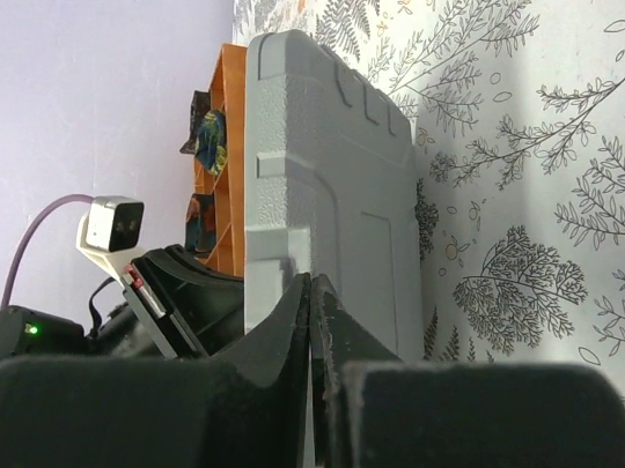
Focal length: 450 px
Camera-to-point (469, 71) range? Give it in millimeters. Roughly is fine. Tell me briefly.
234 millimeters from the camera.

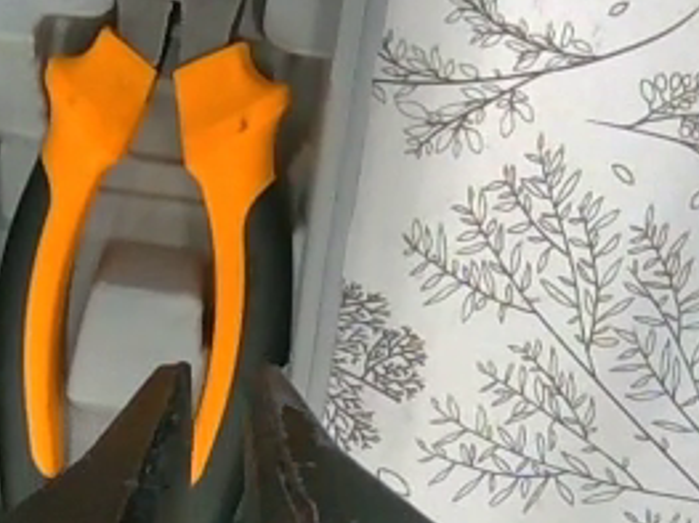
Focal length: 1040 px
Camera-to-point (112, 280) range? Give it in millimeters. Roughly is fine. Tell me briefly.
203 millimeters from the camera.

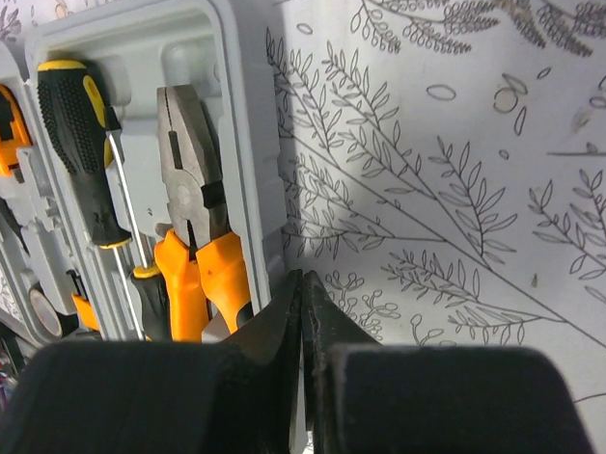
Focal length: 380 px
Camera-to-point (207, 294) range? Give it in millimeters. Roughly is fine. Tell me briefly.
151 millimeters from the camera.

